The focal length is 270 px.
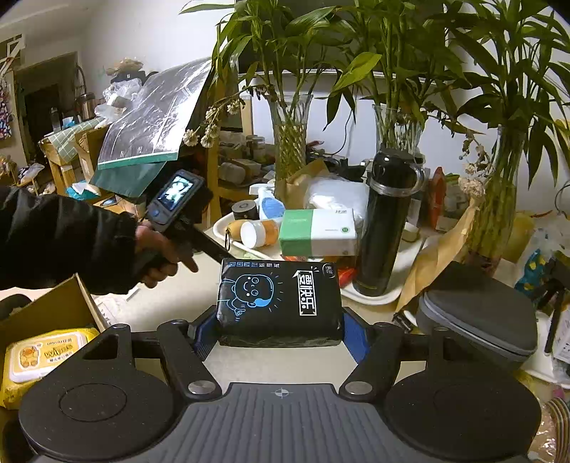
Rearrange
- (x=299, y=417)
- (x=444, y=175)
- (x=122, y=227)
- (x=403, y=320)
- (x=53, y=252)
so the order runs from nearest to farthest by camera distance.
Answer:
(x=299, y=417) → (x=53, y=252) → (x=122, y=227) → (x=403, y=320) → (x=444, y=175)

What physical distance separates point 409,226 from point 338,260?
9.23 inches

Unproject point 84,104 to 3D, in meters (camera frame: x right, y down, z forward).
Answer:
(-1.689, -1.223, 1.561)

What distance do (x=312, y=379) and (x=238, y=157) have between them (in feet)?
3.577

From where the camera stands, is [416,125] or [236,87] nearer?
[416,125]

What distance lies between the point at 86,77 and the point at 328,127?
3.388 meters

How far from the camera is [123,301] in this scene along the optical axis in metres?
0.438

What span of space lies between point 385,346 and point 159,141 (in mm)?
803

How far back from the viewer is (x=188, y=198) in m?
0.325

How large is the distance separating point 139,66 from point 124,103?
94.2cm

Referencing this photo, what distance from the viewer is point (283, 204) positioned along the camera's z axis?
2.052 ft

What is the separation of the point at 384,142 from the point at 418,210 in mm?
353

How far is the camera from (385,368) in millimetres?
64

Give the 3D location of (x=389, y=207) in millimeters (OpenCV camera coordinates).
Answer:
(148, -55, 345)

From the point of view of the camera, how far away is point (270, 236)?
0.531 meters

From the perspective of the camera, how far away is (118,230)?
0.320 m

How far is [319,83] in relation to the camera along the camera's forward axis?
0.983 meters

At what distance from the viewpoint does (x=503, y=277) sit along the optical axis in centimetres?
43.4

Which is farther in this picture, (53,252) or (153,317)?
(153,317)

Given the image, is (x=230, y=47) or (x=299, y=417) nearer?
(x=299, y=417)

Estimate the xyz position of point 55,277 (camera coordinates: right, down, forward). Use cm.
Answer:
(-30.4, 3.9, 26.1)

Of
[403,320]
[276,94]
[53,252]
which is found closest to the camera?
[53,252]

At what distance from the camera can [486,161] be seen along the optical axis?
0.918 ft
